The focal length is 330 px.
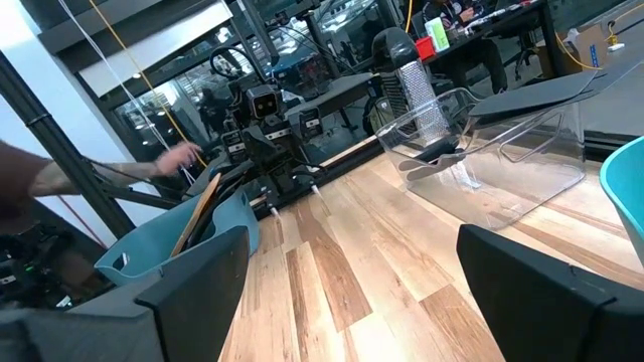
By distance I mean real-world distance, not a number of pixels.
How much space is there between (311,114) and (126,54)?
11.113 ft

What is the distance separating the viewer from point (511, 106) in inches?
13.91

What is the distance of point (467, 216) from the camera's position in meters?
0.414

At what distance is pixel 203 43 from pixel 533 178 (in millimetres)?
3594

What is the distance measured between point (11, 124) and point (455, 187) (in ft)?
11.671

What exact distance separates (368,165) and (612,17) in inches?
158.85

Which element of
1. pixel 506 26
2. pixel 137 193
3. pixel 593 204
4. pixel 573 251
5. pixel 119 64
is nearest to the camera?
pixel 573 251

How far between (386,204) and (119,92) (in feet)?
11.700

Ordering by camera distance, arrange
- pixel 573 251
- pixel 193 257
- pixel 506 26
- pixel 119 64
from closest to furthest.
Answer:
pixel 193 257 → pixel 573 251 → pixel 506 26 → pixel 119 64

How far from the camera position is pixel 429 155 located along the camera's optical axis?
0.500m

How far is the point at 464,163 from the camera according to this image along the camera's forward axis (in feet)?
1.120

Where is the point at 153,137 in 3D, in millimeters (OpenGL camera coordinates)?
(-1828, 455, -3397)

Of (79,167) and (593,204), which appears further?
(79,167)

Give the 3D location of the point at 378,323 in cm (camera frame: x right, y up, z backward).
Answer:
(5.1, -14.3, -32.5)

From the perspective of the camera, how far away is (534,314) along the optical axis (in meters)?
0.073

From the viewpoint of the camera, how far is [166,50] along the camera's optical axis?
3236 millimetres

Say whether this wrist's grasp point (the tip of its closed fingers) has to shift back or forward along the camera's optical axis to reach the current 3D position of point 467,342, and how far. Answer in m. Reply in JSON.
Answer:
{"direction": "forward", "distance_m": 0.156}

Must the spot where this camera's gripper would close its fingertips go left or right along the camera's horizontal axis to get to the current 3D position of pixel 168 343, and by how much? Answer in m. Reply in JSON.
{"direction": "left", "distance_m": 0.041}

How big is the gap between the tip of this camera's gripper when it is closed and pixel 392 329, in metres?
0.243

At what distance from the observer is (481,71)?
3.397m

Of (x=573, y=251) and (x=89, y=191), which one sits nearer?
(x=573, y=251)

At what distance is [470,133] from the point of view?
1.363ft

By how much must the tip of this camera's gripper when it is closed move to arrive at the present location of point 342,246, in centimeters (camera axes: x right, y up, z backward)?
(1.2, -8.1, -38.0)

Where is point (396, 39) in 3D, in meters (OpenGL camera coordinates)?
(0.132, 0.270, -0.621)

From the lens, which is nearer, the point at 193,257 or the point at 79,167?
the point at 193,257

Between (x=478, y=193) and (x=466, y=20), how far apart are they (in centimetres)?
307.0

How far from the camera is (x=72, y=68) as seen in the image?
120.10 inches
